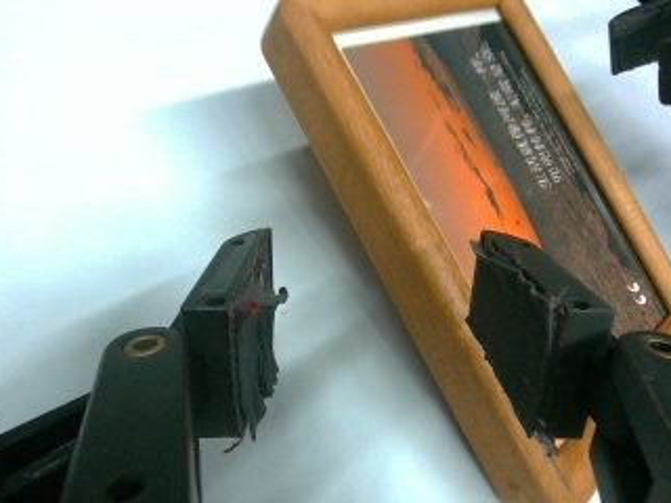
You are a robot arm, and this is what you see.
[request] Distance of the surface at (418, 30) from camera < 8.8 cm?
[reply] no
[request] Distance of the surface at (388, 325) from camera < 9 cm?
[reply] no
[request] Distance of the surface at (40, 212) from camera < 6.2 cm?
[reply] no
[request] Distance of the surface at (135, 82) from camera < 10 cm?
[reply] no
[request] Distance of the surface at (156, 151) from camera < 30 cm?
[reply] yes
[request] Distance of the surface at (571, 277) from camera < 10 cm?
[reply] yes
